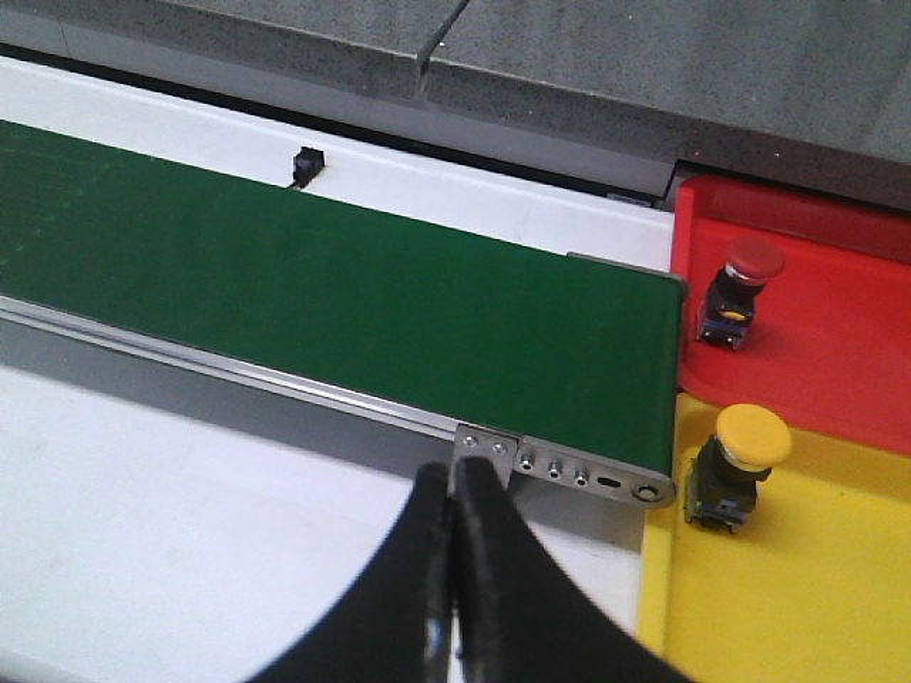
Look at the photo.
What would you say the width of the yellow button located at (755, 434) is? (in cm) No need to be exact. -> 3 centimetres.
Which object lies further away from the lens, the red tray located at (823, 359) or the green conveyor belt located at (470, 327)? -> The red tray.
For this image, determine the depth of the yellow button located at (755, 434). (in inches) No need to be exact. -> 14 inches.
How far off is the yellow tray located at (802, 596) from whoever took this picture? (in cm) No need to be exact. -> 38 centimetres.
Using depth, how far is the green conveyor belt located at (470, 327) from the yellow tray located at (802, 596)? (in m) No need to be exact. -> 0.23 metres.
